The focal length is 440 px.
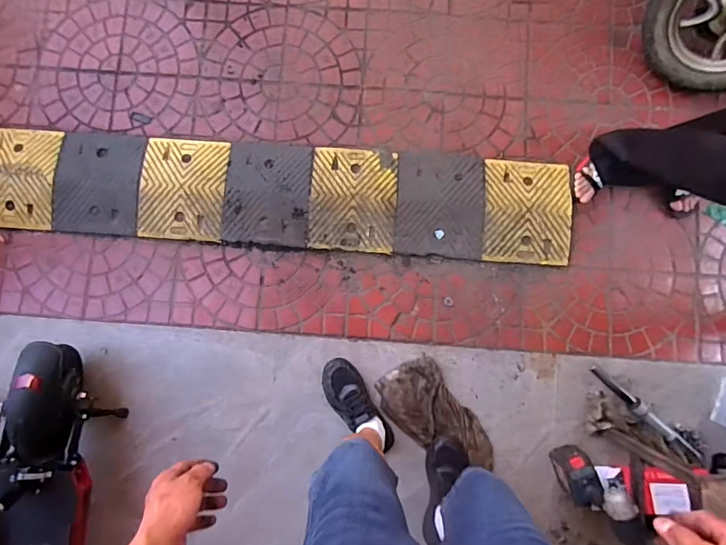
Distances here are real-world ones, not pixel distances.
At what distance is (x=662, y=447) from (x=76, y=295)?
5.423 feet

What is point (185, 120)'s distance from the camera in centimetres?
130.0

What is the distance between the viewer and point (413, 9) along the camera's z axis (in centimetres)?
136.4

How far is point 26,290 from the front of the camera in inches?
47.25

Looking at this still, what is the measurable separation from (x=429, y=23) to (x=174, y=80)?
0.791m

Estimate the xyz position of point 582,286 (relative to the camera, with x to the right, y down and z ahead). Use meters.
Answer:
(0.611, 0.038, 1.283)

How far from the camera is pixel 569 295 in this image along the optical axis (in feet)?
4.193

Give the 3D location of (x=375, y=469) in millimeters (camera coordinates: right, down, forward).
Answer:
(19, 324, 731)

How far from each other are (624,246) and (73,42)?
1748mm

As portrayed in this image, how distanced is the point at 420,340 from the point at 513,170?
0.553 metres

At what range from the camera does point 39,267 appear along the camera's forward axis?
3.985 feet

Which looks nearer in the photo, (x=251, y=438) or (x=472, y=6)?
(x=251, y=438)

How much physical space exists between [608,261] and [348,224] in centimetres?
74.1

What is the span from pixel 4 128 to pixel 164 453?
1.074 m

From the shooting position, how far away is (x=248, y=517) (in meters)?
1.282

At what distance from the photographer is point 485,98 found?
1.351m

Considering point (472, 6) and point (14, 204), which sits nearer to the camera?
point (14, 204)

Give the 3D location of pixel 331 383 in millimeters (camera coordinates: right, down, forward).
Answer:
(-87, 302, 1199)

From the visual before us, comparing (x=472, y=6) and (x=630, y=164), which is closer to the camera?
(x=630, y=164)

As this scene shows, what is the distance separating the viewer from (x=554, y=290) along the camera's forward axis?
1275mm

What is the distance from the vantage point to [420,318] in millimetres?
1258
